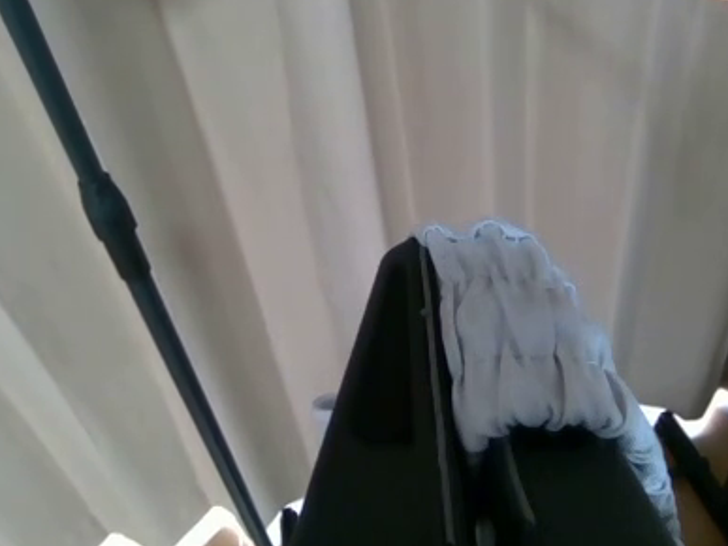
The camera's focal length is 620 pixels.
Need depth of the spot at (298, 435) from the camera. Answer in centimetres.

About 87.4 centimetres

Work out how far the spot at (689, 309) is from the camera's viewpoint. Answer in centimetres.

About 84.9 centimetres

Distance from camera to the spot at (713, 545): does it exceed 40 centimetres?

Yes

Please determine how far apart the spot at (395, 121) and the spot at (713, 545) are. Answer in centimetres.

About 91.4 centimetres

Guess how far the spot at (395, 121) is from the lens. Answer in centimetres.

About 60.8 centimetres

which of the spot at (4, 209) and the spot at (15, 375) does the camera see from farther away

The spot at (15, 375)

What's the distance from my viewpoint to the spot at (221, 471), in centimetres?

About 72.9 centimetres

The spot at (689, 309) from the spot at (221, 471), distance, in centimetres?

About 67.6 centimetres

